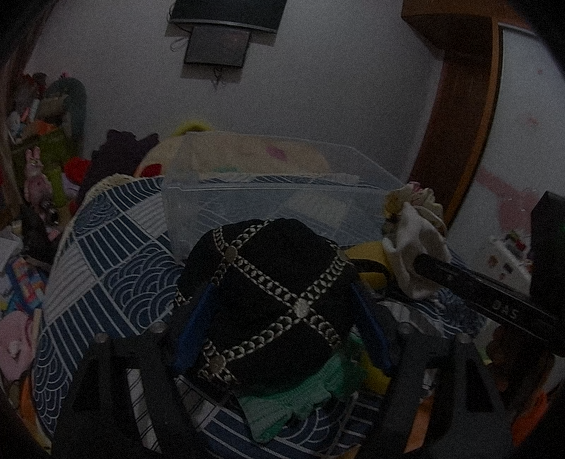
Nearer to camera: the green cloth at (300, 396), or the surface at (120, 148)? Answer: the green cloth at (300, 396)
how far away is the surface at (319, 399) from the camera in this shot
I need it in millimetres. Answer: 82 mm
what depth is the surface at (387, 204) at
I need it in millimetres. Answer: 191 mm
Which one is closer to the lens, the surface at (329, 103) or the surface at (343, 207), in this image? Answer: the surface at (343, 207)
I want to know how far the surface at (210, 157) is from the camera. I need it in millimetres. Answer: 281 mm
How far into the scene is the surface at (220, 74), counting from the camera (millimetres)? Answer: 1137 mm
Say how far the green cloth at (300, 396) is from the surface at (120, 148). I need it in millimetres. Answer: 788 mm
